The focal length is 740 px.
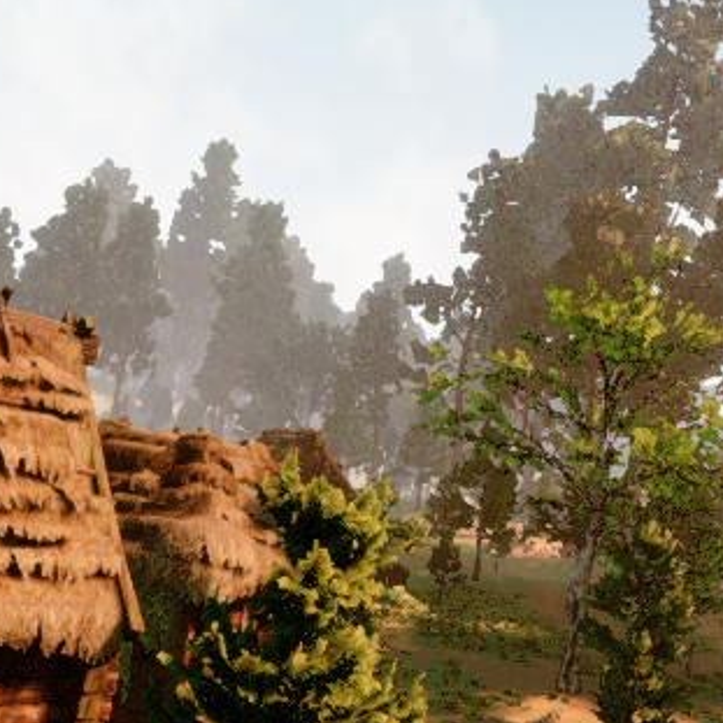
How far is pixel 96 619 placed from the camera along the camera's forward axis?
10547 millimetres

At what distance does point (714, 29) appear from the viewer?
252ft

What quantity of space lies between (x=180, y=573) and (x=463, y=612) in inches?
811

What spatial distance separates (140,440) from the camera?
18862 millimetres

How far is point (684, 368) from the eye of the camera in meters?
54.0

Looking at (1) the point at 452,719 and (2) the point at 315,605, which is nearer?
(2) the point at 315,605

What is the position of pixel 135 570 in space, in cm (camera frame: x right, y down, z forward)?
(-462, 447, 1594)

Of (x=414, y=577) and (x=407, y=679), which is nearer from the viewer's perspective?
(x=407, y=679)

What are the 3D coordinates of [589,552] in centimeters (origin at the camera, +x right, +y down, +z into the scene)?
(764, 640, 2350)

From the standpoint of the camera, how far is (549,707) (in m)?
21.3

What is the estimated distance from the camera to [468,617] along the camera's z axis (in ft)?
106

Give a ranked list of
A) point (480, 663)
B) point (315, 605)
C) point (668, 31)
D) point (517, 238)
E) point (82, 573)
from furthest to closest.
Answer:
point (668, 31) > point (517, 238) > point (480, 663) > point (82, 573) > point (315, 605)

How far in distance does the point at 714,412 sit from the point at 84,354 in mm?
17226

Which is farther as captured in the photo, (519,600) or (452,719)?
(519,600)

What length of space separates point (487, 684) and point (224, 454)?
11.8m

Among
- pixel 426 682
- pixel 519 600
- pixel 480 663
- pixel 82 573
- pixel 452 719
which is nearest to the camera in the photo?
pixel 82 573

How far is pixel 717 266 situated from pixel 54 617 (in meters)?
57.9

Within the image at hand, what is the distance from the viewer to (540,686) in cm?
2302

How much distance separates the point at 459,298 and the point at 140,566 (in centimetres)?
5731

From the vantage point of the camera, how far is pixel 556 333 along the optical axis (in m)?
65.4

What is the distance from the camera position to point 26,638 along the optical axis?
1001 cm

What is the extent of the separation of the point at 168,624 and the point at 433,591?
2307cm

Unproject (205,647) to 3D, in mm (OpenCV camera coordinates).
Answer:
(-1248, 2381, 6124)
